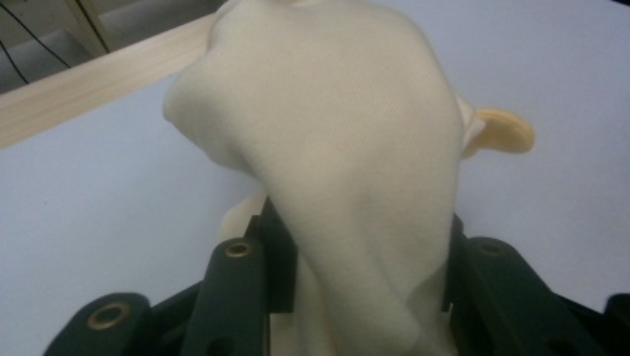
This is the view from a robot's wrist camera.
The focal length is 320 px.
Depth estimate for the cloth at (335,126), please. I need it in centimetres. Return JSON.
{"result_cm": 7.0}

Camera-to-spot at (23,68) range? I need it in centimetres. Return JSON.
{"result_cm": 105.7}

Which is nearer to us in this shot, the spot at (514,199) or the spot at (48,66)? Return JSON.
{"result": "spot at (514,199)"}

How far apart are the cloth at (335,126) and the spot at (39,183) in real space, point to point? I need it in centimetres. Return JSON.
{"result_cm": 21.9}

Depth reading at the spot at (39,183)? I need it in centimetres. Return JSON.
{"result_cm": 19.9}

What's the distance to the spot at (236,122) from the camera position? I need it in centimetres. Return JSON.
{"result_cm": 7.2}

